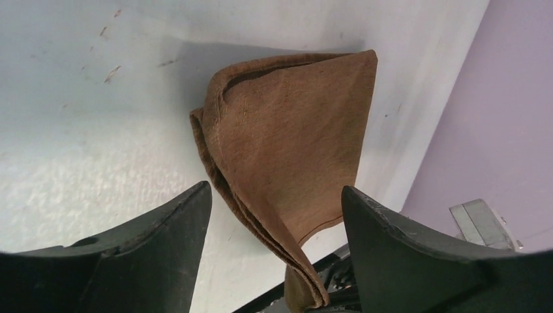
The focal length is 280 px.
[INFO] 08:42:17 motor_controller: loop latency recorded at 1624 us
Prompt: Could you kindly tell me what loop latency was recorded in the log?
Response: 1624 us

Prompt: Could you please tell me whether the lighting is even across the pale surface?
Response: No, the surface has soft shadows and some brighter patches of reflected light.

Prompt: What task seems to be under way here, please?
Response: Folding or handling a cloth

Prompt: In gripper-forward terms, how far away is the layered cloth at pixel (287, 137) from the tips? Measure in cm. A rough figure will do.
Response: 10

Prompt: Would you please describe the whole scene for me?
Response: A brown folded cloth lies on a pale, slightly shiny surface, with one part of it reaching down between two dark gripper fingers. A plain, pinkish-grey area is visible beyond the surface on the right, along with a small pale object near the right edge.

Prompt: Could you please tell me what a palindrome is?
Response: A palindrome is a word or phrase that reads the same forwards and backwards.

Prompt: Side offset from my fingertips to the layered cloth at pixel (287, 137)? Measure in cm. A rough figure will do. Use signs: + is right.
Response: 1

